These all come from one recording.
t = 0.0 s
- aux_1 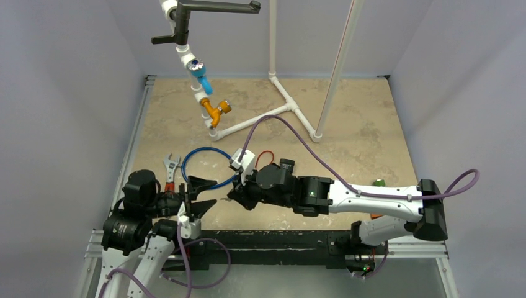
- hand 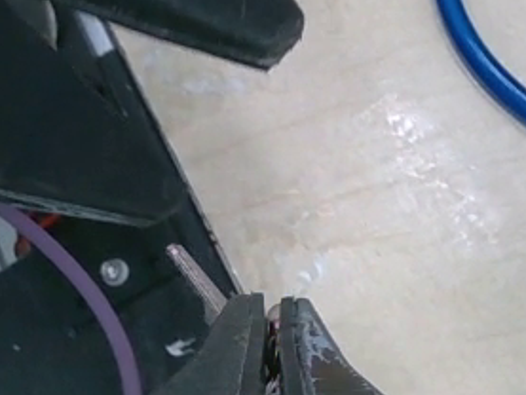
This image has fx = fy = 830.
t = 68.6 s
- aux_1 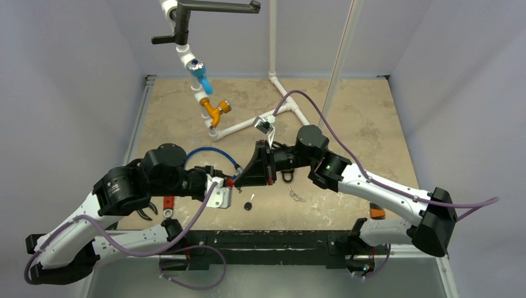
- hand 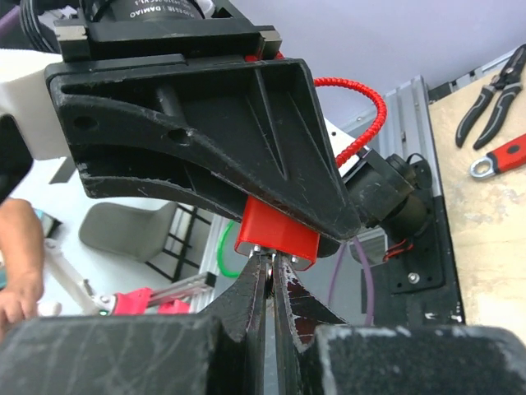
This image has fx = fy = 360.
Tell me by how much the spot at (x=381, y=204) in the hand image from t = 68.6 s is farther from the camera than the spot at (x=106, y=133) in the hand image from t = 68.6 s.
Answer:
26.6cm
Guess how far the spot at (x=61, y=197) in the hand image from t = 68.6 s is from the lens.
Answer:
253.7cm
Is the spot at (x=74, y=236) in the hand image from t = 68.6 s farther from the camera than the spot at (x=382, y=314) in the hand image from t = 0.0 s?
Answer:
yep
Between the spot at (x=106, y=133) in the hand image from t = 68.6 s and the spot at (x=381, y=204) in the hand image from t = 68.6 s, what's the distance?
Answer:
32.8cm
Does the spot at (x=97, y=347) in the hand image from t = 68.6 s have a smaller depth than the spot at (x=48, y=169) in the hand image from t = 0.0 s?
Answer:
yep
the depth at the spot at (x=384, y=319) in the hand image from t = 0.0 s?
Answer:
37.1cm
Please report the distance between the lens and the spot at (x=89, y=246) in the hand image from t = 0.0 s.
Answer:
40.9cm
